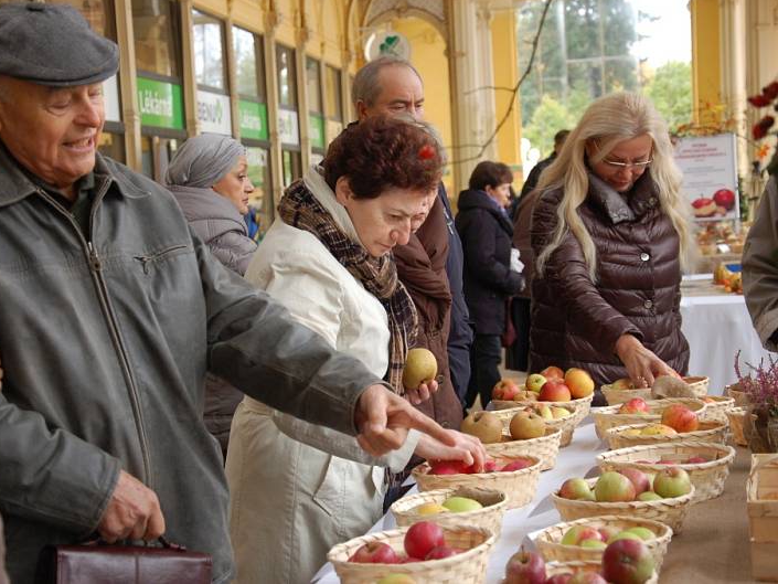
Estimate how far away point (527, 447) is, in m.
2.529
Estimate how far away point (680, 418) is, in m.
2.578
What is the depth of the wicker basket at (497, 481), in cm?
223.0
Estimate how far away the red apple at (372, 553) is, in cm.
175.2
